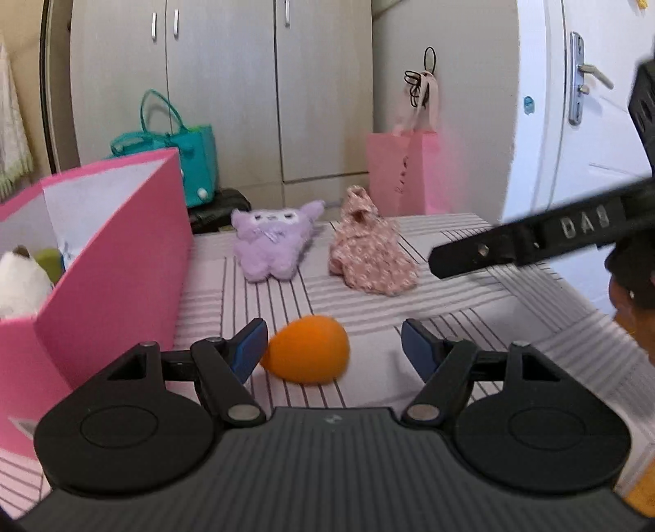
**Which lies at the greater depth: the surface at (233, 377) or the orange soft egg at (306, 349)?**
The orange soft egg at (306, 349).

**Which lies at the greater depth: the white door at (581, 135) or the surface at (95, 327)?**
The white door at (581, 135).

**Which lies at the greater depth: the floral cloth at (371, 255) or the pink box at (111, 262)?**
The floral cloth.

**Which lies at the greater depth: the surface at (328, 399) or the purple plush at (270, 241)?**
The purple plush at (270, 241).

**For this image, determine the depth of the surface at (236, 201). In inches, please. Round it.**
33 in.

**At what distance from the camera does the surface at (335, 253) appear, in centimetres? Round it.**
26 cm.

